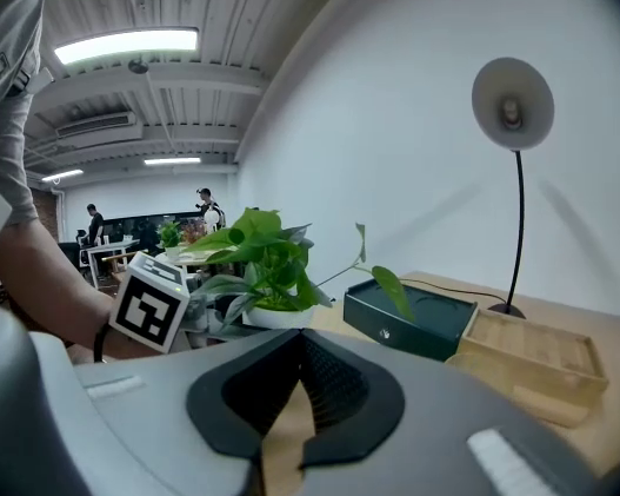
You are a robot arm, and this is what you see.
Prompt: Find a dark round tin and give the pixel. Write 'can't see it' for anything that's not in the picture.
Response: can't see it

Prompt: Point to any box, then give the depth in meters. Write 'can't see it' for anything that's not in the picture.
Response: [428, 329], 0.23 m

